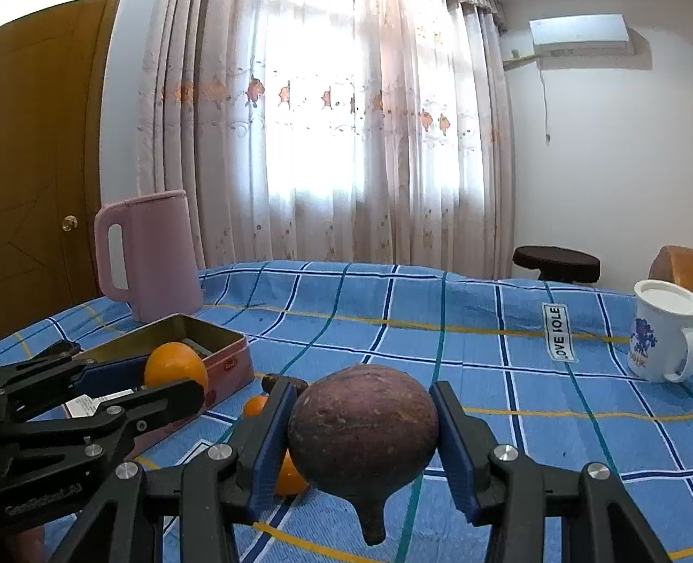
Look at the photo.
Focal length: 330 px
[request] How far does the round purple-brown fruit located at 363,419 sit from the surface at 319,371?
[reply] 0.259 m
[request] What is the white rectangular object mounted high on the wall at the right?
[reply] An air conditioner
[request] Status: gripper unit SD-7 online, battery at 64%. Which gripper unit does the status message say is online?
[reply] The status message says gripper unit SD-7 is online.
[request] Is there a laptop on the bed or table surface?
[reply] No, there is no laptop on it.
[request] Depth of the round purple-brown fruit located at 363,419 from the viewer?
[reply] 0.083 m
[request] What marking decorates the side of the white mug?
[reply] A blue flower design
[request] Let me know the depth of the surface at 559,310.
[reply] 0.361 m
